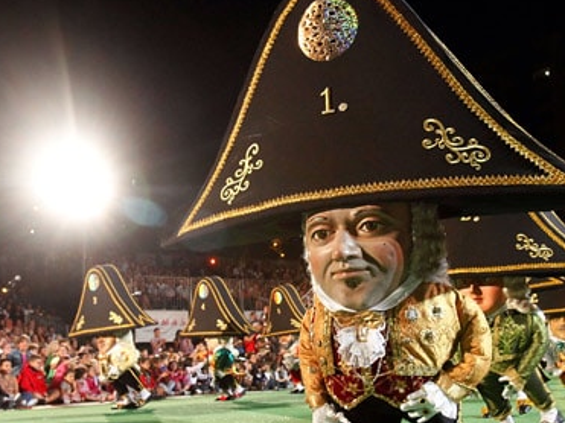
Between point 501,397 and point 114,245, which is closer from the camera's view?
point 501,397

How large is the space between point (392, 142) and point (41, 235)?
31.8 metres

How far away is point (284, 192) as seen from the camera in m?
3.78

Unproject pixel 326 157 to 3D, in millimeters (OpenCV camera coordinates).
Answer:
(199, -244, 3790)

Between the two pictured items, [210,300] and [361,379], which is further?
[210,300]

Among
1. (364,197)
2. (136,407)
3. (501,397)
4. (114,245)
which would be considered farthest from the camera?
(114,245)

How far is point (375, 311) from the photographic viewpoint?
155 inches

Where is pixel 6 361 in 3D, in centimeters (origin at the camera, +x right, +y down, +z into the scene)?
(-661, 359, 1949)

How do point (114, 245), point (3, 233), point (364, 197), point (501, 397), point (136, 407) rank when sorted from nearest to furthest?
point (364, 197)
point (501, 397)
point (136, 407)
point (3, 233)
point (114, 245)

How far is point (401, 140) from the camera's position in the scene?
146 inches

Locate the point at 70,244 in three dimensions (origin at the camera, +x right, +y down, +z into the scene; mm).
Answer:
(-8885, 1371, 34415)

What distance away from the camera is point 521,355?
6.90 metres

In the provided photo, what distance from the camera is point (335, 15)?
13.3 ft

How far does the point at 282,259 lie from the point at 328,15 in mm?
38426

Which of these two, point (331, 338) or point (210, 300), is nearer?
point (331, 338)

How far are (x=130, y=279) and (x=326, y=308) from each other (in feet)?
93.8

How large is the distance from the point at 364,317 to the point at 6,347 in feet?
64.6

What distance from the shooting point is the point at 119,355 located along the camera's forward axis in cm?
1480

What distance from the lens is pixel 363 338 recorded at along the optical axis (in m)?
3.91

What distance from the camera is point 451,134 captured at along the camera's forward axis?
3.66m

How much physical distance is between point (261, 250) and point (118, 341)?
28.8 meters

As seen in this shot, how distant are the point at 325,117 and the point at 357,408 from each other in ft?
4.71

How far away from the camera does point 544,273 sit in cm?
618
